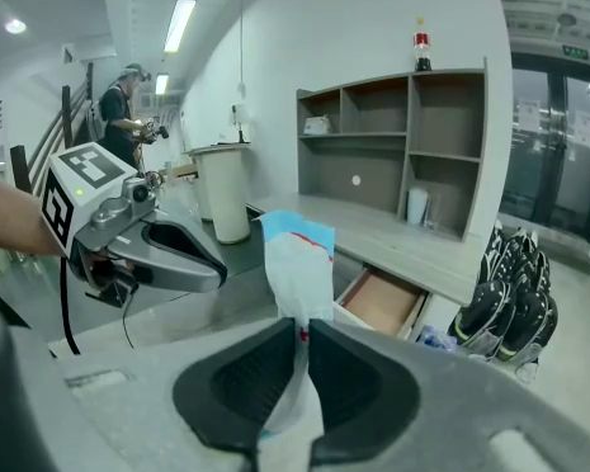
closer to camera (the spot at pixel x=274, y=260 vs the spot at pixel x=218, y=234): spot at pixel x=274, y=260
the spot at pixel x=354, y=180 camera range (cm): 95.8
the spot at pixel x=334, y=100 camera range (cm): 85.6
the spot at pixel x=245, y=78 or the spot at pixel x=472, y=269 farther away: spot at pixel x=245, y=78
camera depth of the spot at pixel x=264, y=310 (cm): 125.8
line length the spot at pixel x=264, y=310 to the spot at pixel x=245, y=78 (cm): 204.3
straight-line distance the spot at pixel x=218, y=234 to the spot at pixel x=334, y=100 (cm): 127.3
